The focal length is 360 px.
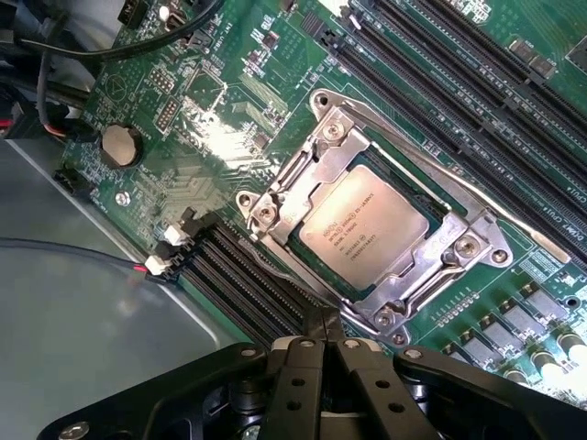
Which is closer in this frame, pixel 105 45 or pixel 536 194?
pixel 536 194

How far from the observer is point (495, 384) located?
88 mm

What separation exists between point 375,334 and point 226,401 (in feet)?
0.28

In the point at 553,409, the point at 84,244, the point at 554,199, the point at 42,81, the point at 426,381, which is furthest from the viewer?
the point at 84,244

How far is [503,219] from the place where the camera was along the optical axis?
138 mm

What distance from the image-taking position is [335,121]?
144mm

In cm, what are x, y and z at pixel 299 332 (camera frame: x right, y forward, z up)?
(0.3, 17.7, -5.3)

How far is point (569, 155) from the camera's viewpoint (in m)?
0.12

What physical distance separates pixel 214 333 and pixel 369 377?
11.5 cm

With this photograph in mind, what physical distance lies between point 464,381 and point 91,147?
0.20m

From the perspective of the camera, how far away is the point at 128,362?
0.15m

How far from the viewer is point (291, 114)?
6.07 inches

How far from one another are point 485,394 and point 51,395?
0.438 feet

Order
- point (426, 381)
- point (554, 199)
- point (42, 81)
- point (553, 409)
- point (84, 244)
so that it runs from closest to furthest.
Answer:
point (553, 409)
point (426, 381)
point (554, 199)
point (42, 81)
point (84, 244)

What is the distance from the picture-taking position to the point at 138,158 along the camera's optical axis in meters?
0.18

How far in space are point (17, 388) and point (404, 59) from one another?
0.576ft

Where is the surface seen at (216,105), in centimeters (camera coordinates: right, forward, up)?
(-3.4, 16.3, 5.4)

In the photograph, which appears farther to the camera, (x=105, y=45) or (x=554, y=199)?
(x=105, y=45)

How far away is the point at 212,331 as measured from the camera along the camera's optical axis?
18.7cm

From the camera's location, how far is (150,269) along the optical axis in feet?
0.57

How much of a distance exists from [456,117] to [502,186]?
31 mm

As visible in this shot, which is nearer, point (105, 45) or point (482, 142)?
point (482, 142)

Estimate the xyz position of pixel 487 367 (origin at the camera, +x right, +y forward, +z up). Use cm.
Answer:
(8.4, 15.4, -6.2)
